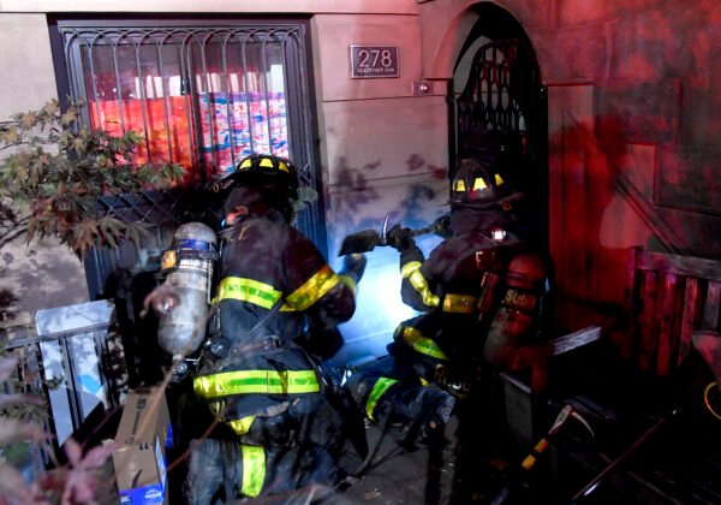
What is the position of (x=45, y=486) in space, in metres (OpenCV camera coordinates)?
(-0.59, 0.43, 1.21)

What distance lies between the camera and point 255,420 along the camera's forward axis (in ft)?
13.3

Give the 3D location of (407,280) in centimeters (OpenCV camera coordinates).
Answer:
(36, 22, 503)

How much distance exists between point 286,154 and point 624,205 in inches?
119

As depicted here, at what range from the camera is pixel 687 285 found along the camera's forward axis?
3.65m

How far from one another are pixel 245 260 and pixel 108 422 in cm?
167

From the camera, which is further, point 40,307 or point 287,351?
point 40,307

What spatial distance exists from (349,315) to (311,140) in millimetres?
2192

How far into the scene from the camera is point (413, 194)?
6.50 m

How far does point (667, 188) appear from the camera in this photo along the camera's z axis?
13.8 feet

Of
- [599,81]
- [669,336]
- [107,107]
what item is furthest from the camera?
[107,107]

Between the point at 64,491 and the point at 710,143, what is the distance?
3.89 meters

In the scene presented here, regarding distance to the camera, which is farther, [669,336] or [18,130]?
[18,130]

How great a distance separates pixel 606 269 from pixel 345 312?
192 centimetres

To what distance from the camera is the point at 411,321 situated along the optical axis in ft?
17.2

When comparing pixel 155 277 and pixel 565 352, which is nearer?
pixel 565 352

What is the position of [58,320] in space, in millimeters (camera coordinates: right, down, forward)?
(-2125, 477, 4605)

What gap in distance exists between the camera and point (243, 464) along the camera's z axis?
3.95 m

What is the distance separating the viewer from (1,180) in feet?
12.0

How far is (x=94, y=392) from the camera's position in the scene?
184 inches

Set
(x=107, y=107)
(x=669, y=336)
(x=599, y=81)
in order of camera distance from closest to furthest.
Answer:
1. (x=669, y=336)
2. (x=599, y=81)
3. (x=107, y=107)

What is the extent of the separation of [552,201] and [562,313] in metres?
0.89

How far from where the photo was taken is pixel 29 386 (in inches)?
168
